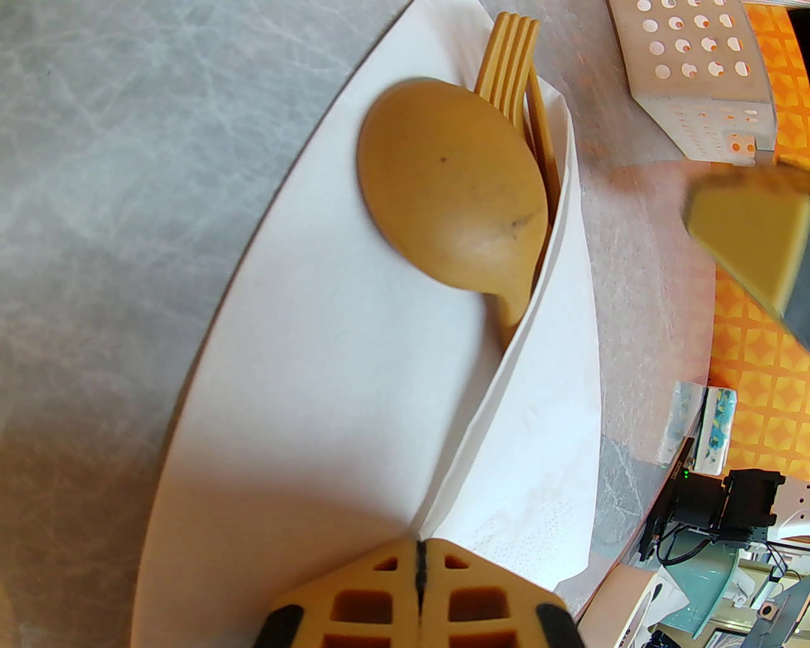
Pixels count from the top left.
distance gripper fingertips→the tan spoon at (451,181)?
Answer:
77 millimetres away.
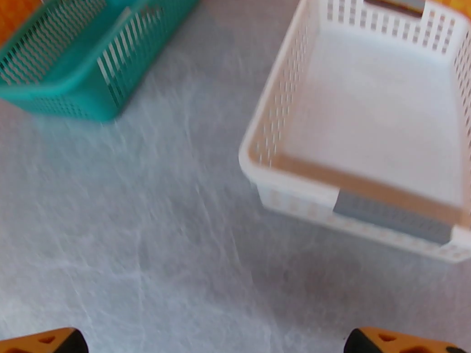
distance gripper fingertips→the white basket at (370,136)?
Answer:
248 millimetres away.
